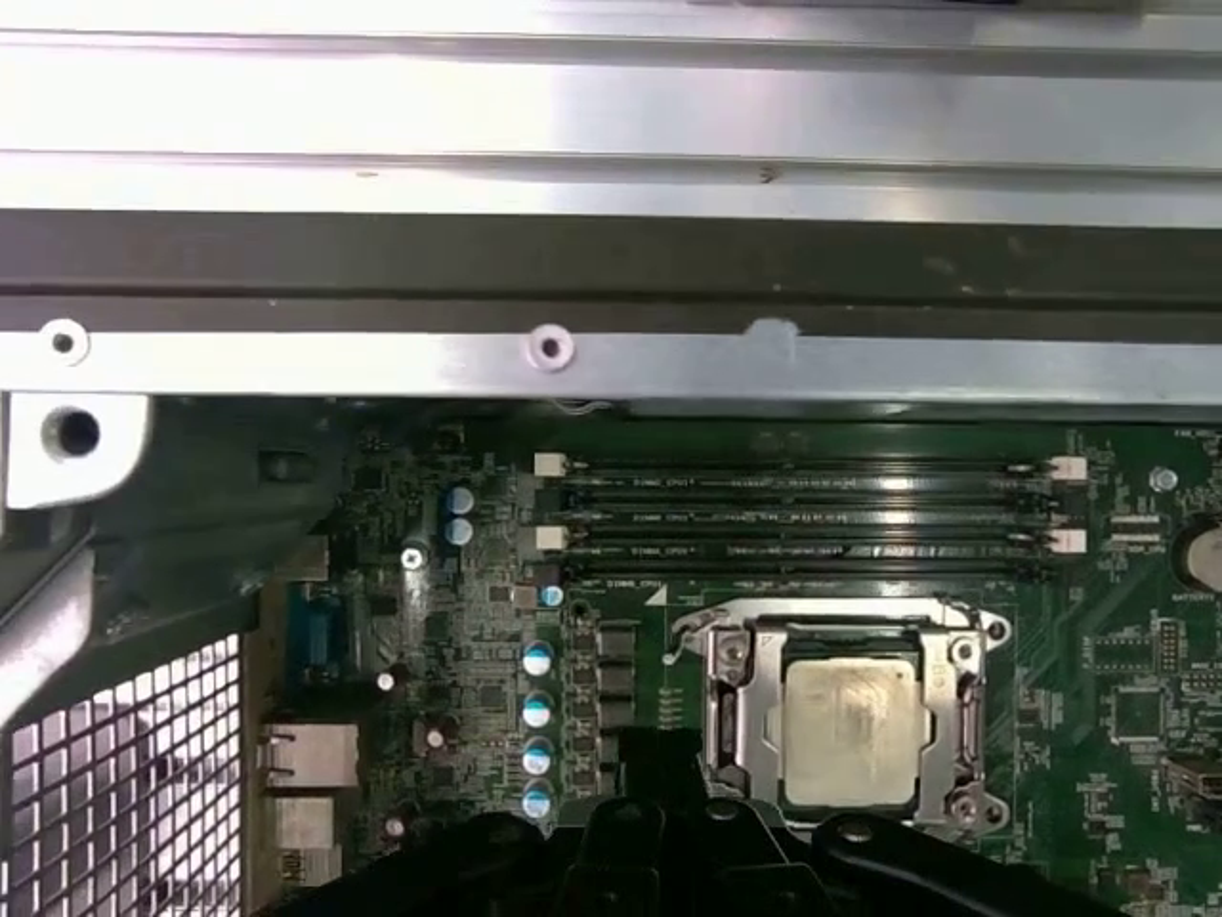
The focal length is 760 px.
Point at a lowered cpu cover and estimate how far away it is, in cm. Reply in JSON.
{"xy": [953, 726], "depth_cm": 22.2}
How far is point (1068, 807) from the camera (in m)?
0.23
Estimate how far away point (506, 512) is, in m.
0.23
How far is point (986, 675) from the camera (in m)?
0.23
